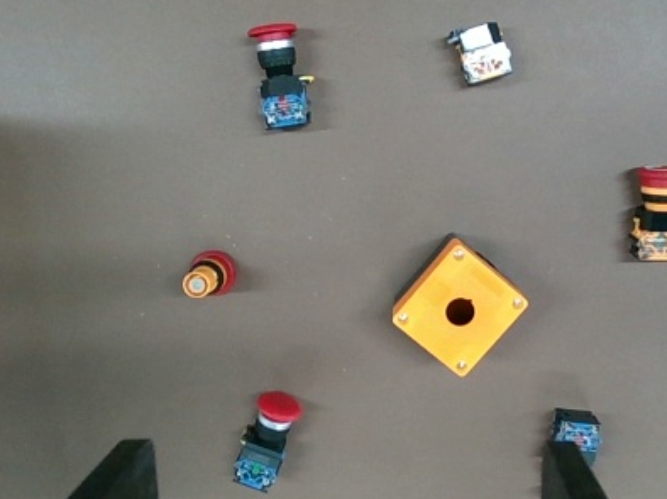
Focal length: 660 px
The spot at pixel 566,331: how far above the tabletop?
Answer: Its height is 0.0 cm.
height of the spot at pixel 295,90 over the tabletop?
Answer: It's 2.7 cm up.
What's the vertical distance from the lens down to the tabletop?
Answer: It's 53.7 cm up.
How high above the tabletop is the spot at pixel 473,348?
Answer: Its height is 6.2 cm.
